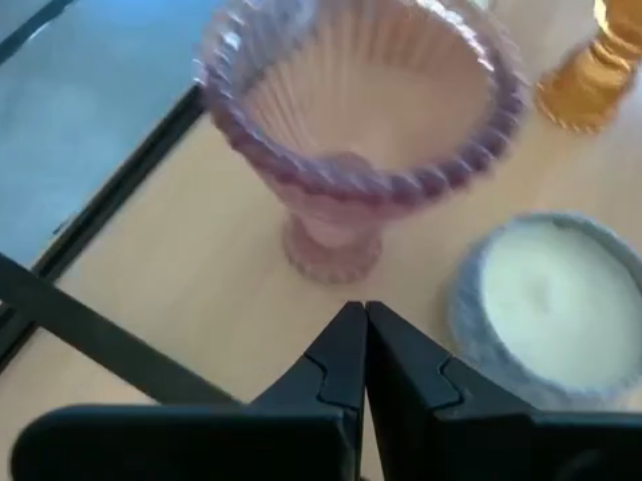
**Question:** Could you tell me how far apart point 0,433 and point 539,258 really are?
**Answer:** 31.5 centimetres

**Question:** What is the distance between the camera and point 577,309?
**Answer:** 13.1 centimetres

**Question:** In this picture, how far from the camera is point 163,48?
**Answer:** 139.7 centimetres

**Question:** I want to know how far point 343,266 is from point 331,261.
**Answer:** 0.5 centimetres

